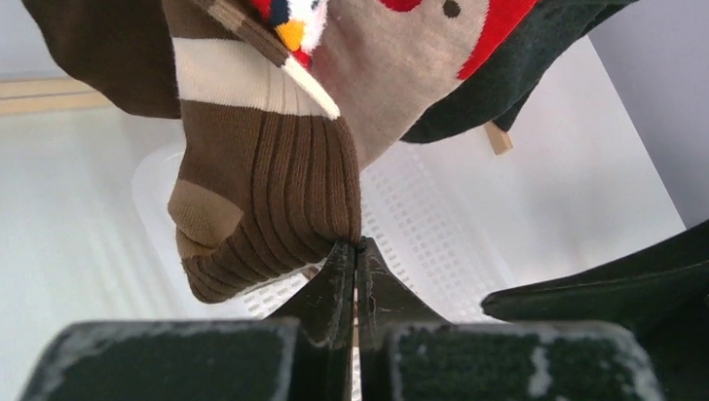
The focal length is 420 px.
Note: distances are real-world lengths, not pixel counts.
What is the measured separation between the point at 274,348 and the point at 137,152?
456 mm

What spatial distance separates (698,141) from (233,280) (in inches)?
32.28

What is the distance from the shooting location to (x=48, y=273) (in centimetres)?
37.3

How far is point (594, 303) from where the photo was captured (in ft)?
0.609

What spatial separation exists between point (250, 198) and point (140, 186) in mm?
224

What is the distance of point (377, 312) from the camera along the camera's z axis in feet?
0.267

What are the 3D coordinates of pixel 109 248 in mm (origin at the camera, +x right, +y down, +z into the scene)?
(-230, 45, 394)

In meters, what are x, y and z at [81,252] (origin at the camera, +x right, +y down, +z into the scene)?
(-0.251, 0.048, 0.386)

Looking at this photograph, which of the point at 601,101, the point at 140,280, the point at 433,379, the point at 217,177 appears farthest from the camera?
the point at 601,101

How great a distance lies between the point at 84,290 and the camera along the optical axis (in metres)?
0.377

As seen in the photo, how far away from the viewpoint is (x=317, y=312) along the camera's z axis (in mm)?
82

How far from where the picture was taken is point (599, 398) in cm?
3.0

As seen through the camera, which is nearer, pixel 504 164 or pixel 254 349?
pixel 254 349

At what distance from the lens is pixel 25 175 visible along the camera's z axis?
391 mm

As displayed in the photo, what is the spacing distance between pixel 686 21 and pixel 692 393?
2.381 feet

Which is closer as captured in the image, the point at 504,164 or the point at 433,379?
the point at 433,379

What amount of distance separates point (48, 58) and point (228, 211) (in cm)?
42.1

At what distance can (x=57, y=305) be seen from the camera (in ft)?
1.206

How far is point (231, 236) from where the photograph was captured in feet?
0.489

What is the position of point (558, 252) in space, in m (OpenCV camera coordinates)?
(0.279, 0.071, 0.565)

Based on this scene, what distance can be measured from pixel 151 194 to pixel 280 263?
22.5 centimetres

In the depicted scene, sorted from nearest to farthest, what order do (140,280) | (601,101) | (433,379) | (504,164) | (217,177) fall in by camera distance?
1. (433,379)
2. (217,177)
3. (140,280)
4. (504,164)
5. (601,101)

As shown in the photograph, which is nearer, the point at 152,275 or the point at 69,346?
the point at 69,346
